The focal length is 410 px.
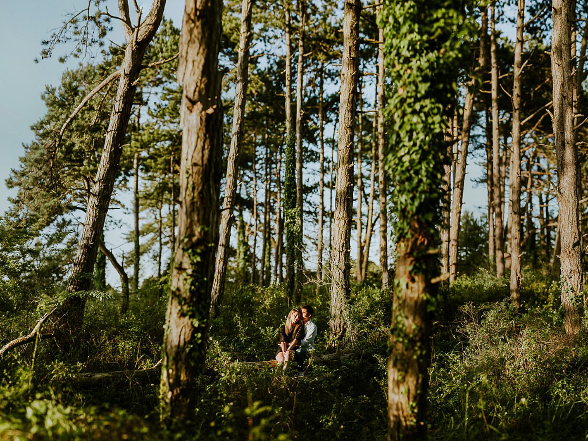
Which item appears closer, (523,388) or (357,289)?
(523,388)

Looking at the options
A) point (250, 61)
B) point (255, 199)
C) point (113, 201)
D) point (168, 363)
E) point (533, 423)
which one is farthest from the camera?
point (255, 199)

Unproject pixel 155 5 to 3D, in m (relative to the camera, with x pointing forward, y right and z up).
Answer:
(7.91, -2.68, 4.18)

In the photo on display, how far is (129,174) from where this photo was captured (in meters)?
21.7

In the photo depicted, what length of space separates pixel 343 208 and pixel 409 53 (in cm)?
437

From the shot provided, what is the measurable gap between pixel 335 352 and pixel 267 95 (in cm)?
1525

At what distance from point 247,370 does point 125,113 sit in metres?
5.44

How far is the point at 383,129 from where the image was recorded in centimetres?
1392

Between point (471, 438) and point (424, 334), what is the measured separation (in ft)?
5.79

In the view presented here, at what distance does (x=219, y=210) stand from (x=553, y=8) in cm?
934

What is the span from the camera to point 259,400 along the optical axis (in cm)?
595

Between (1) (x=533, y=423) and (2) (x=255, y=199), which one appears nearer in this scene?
(1) (x=533, y=423)

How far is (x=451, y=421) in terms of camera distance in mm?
5459

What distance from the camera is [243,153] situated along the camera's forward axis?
2564 centimetres

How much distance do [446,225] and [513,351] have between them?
9.75ft

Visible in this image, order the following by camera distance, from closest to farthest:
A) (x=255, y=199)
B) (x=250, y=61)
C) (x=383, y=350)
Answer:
(x=383, y=350), (x=250, y=61), (x=255, y=199)

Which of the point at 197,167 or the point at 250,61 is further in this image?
the point at 250,61

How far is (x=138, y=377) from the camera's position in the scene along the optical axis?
21.1 feet

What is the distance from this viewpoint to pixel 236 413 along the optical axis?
5468mm

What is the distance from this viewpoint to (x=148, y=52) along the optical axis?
58.9 feet

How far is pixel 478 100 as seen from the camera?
1924 cm

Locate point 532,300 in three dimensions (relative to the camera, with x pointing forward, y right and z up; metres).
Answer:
(11.91, 7.01, -2.35)

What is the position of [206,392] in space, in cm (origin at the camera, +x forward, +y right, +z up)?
(587, -126, -248)
